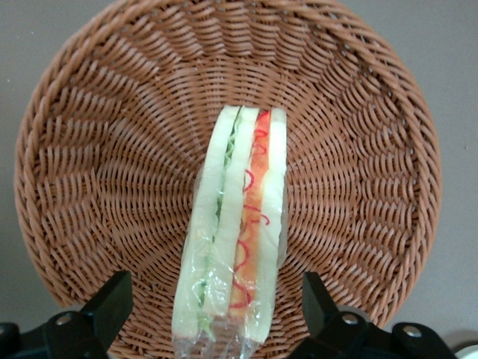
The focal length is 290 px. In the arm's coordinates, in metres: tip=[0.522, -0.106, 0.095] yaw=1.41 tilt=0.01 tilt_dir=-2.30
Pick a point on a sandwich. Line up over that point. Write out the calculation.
Sandwich: pixel (240, 217)
Where the gripper would land: (219, 276)
Error right in the picture ≈ 0.012 m
Error up in the picture ≈ 0.033 m
Picture right, in the arm's axes = (cos(yaw), sin(yaw)) = (cos(1.41), sin(1.41)) = (0.160, 0.987)
Picture up, in the arm's axes = (-sin(yaw), cos(yaw)) = (-0.987, 0.160)
Move = error right × picture right + error up × picture up = 0.012 × (0.160, 0.987) + 0.033 × (-0.987, 0.160) = (-0.031, 0.017) m
Goal = tip + move = (0.522, -0.106) + (-0.031, 0.017) = (0.491, -0.089) m
Distance to move = √((-0.031)² + 0.017²) = 0.035 m
Lined up to begin with (within 0.02 m)? 0.035 ≥ 0.02, so no
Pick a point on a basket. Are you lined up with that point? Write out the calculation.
Basket: pixel (97, 150)
Where the gripper would land: (219, 276)
Error right in the picture ≈ -0.104 m
Error up in the picture ≈ 0.067 m
Picture right, in the arm's axes = (cos(yaw), sin(yaw)) = (cos(1.41), sin(1.41)) = (0.160, 0.987)
Picture up, in the arm's axes = (-sin(yaw), cos(yaw)) = (-0.987, 0.160)
Move = error right × picture right + error up × picture up = -0.104 × (0.160, 0.987) + 0.067 × (-0.987, 0.160) = (-0.083, -0.092) m
Goal = tip + move = (0.522, -0.106) + (-0.083, -0.092) = (0.439, -0.198) m
Distance to move = √((-0.083)² + (-0.092)²) = 0.124 m
Lined up (within 0.02 m)? 0.124 ≥ 0.02, so no
